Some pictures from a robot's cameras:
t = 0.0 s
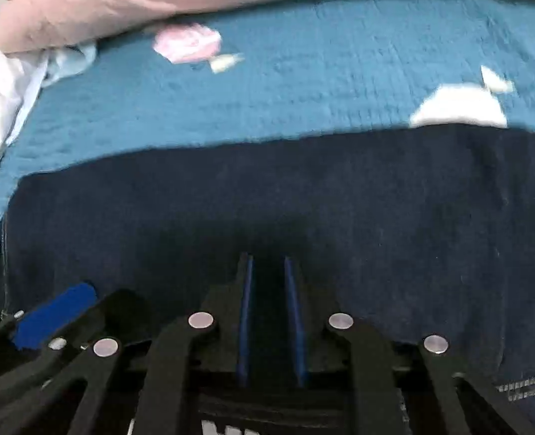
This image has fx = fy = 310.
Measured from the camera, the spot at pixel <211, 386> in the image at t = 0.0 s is 71 millimetres away.
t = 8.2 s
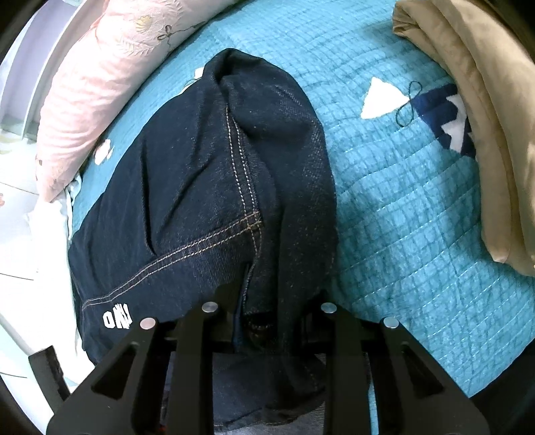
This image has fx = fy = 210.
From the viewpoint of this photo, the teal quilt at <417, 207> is 93 millimetres away.
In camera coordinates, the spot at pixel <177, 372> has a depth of 46 millimetres.
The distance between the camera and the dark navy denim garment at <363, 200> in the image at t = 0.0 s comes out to 157 millimetres.
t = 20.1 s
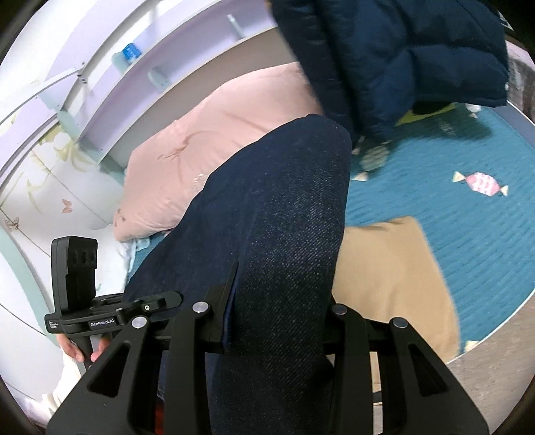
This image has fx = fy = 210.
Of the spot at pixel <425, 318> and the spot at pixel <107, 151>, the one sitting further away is the spot at pixel <107, 151>.
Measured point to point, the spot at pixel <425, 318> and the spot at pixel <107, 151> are 1602 millimetres apart.
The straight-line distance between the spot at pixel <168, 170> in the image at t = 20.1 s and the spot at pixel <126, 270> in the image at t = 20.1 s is 453 millimetres.
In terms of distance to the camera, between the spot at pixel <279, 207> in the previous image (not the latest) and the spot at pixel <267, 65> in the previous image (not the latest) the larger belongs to the spot at pixel <267, 65> in the previous image (not the latest).
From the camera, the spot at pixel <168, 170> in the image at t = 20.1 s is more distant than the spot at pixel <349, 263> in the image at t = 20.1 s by 352 millimetres.
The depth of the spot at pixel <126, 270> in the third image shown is 711 millimetres.
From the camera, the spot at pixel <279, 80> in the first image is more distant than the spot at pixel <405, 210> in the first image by 104 millimetres.
